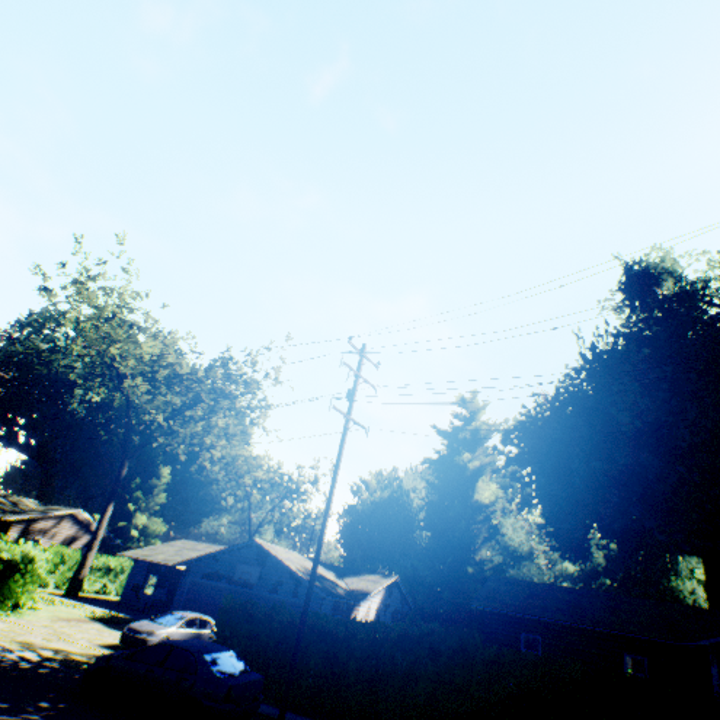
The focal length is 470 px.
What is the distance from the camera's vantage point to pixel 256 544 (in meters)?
29.4

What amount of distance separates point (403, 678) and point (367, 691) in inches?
85.6

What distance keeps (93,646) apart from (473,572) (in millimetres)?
29602

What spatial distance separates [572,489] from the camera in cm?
3042

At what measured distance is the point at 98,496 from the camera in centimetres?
6716

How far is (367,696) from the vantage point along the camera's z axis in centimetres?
1469

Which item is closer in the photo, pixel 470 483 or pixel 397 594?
pixel 397 594

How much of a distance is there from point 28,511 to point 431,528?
37404 mm

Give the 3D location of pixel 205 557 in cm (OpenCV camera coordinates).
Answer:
(-979, 1277, 3036)

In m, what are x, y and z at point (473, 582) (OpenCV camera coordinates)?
(9.26, 18.01, 37.11)

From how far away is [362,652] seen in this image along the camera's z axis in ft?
49.0

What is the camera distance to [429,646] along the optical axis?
562 inches

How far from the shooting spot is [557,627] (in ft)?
81.4

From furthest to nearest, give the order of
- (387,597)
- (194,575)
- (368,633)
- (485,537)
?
1. (485,537)
2. (387,597)
3. (194,575)
4. (368,633)

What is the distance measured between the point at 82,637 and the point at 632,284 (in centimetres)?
3858

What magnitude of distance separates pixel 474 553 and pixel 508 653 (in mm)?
30395

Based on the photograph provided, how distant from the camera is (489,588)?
2884 cm

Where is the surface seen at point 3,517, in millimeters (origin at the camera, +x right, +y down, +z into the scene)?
(-30384, 13553, 41327)

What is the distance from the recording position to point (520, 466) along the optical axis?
118 ft

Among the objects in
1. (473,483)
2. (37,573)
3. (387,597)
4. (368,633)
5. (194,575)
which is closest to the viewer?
(368,633)

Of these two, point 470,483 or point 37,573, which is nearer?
point 37,573

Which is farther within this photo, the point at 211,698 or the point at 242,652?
the point at 242,652

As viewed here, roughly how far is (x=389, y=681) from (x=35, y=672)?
33.6 feet
